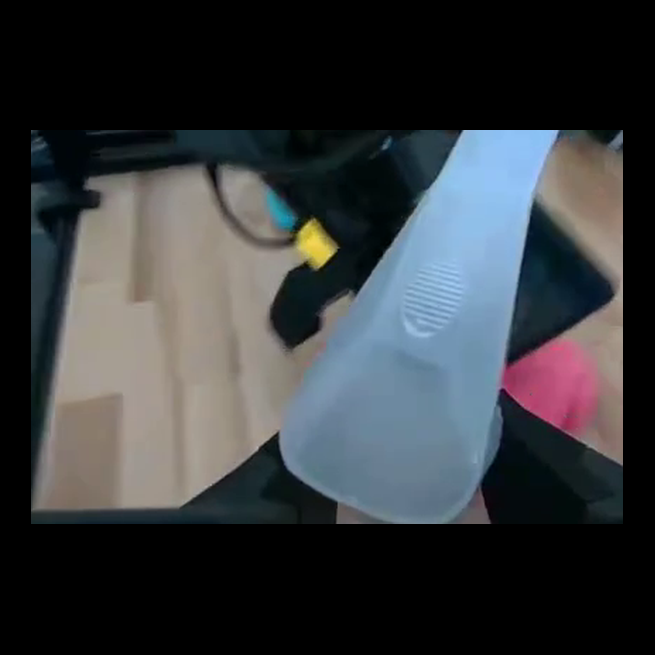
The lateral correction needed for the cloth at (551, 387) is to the right.
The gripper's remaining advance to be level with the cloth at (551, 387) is 20.7cm.
